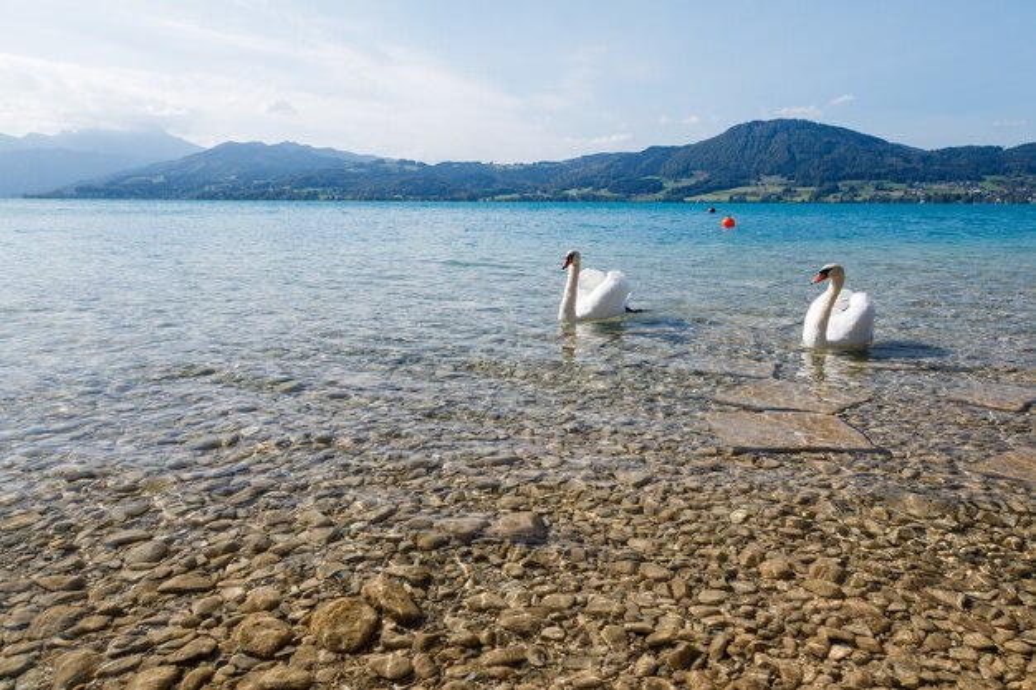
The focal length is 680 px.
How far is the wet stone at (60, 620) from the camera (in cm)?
391.2
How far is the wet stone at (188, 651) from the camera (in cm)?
367.8
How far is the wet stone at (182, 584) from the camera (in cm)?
432.0
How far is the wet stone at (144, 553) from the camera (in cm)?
468.4
